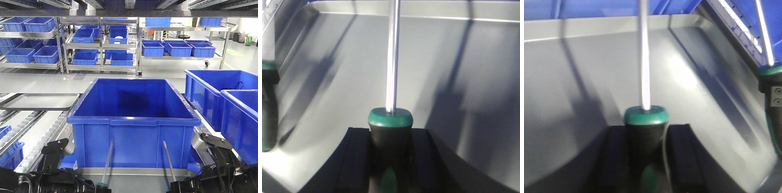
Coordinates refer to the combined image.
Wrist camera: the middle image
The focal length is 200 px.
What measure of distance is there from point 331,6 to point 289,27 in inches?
2.91

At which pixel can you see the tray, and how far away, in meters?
(463,60), 0.184 meters

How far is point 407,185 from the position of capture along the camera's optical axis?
0.090 m

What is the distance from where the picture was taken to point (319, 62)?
263 millimetres

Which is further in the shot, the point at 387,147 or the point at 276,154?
the point at 276,154

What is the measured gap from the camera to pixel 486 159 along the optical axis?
0.496 feet

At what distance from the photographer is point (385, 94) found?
0.205 metres

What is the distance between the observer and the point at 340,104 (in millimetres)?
225

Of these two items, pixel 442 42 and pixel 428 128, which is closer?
pixel 428 128

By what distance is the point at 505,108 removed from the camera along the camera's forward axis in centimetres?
15.7

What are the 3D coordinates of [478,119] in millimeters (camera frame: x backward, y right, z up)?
(-162, 71, -24)

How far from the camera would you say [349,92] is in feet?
0.738

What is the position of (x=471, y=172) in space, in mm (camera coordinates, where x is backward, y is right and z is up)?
(-70, 28, -29)

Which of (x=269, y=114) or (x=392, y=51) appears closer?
(x=392, y=51)

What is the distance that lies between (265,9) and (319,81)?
0.203 m

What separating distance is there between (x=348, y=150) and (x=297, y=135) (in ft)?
0.567

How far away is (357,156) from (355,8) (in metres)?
0.225

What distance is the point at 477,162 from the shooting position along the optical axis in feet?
0.502
